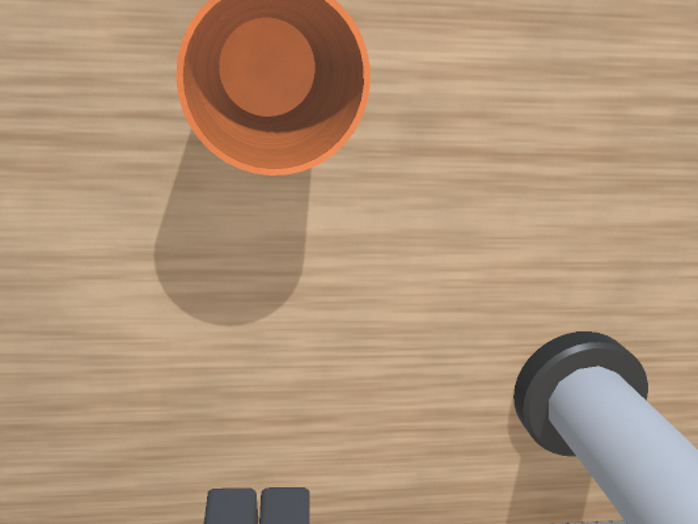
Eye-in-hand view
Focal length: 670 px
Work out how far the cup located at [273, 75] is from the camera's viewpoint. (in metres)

0.381 m.

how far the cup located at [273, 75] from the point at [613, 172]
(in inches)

8.9 in.

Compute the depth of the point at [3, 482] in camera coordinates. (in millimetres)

447 mm.

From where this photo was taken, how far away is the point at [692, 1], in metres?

0.409 m.

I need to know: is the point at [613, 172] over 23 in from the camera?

No.

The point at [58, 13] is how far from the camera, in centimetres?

35.6 cm.

